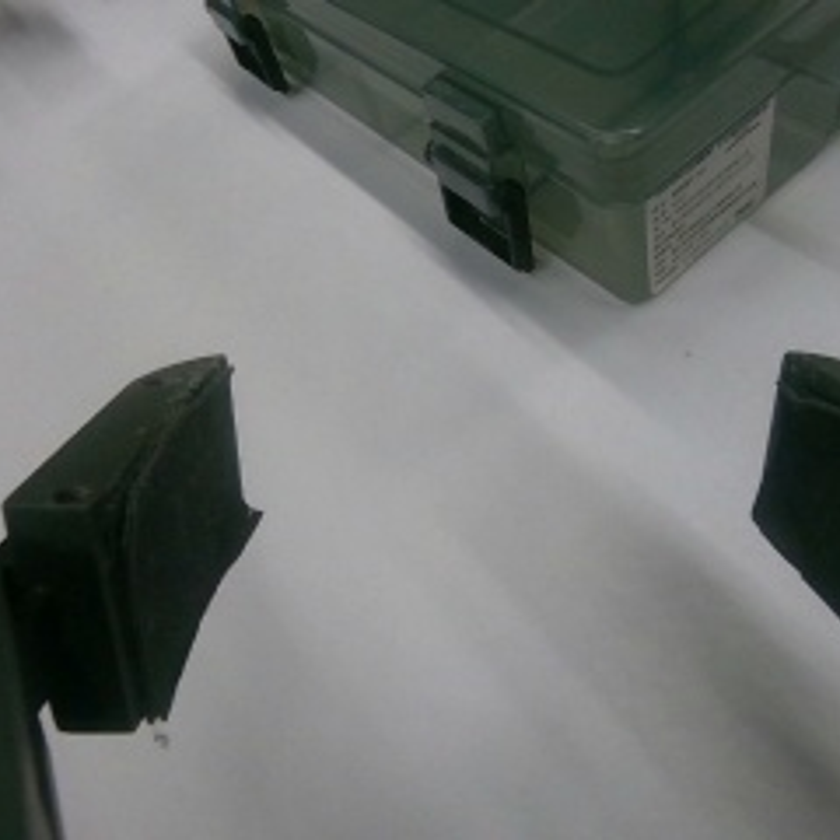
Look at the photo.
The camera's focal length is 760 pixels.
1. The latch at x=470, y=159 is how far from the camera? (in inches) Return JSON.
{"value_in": 6.1}
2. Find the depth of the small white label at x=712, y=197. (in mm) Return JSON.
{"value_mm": 151}
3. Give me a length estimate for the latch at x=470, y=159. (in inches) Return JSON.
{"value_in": 1.5}
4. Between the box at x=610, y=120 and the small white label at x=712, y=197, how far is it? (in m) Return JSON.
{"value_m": 0.034}
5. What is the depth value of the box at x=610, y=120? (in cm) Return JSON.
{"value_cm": 12.9}
